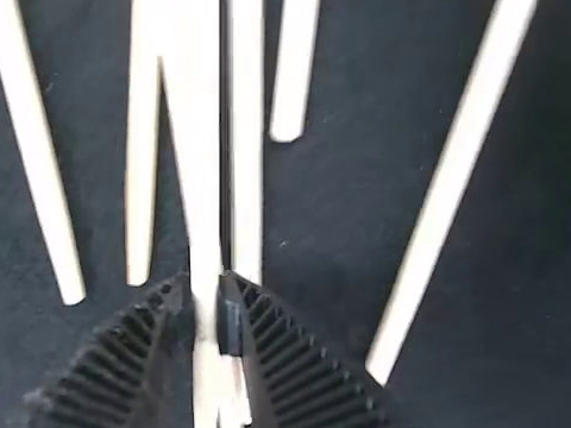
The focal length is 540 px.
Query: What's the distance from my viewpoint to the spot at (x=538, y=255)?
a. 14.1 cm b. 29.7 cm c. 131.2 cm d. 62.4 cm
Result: a.
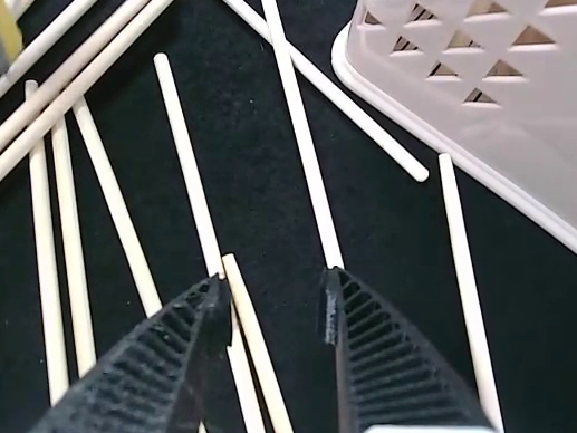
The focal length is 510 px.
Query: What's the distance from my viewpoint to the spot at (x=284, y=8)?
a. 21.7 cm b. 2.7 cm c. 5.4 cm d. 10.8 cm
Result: a.
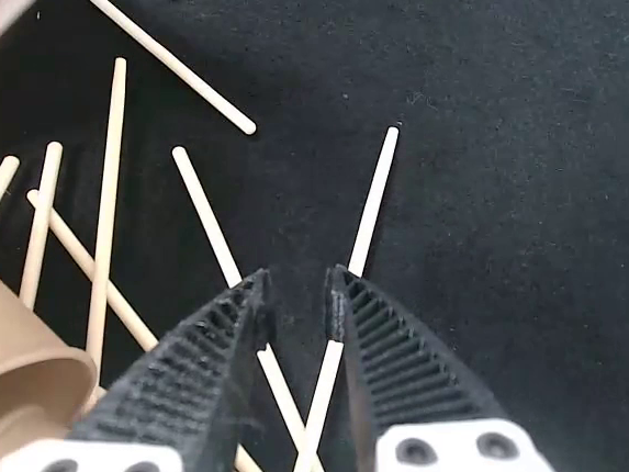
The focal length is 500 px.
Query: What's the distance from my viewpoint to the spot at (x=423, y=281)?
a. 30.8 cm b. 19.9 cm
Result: b.
